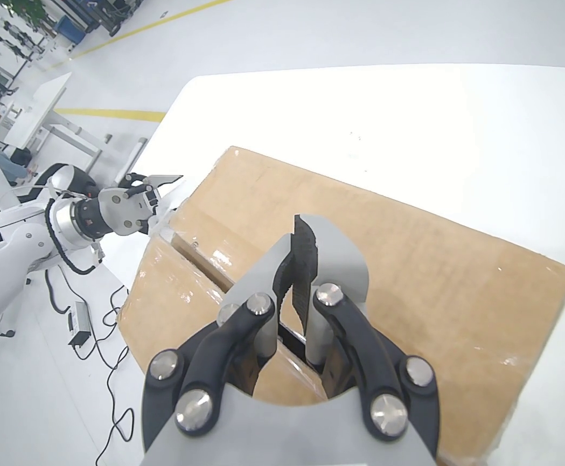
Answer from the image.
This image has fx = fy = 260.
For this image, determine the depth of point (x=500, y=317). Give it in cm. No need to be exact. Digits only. 12
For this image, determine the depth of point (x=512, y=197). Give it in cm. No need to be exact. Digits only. 28
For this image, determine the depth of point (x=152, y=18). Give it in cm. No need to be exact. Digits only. 337
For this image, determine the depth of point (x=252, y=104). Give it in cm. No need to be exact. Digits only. 60
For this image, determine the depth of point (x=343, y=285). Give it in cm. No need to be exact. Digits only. 9
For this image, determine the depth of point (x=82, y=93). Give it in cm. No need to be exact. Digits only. 346
